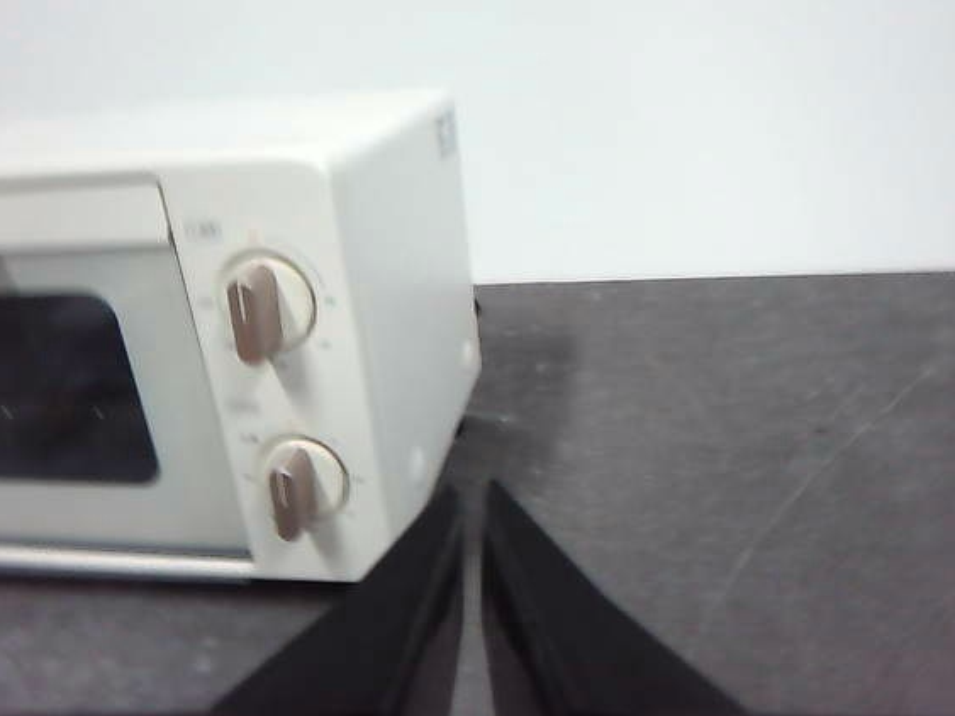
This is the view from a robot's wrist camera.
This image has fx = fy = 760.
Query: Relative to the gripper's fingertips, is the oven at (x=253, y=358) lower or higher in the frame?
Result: higher
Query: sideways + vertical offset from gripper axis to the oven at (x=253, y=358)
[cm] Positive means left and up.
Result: +7.6, -3.7
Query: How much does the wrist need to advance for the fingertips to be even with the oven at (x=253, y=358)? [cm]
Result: 14.1
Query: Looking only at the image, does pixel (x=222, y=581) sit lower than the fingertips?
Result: yes
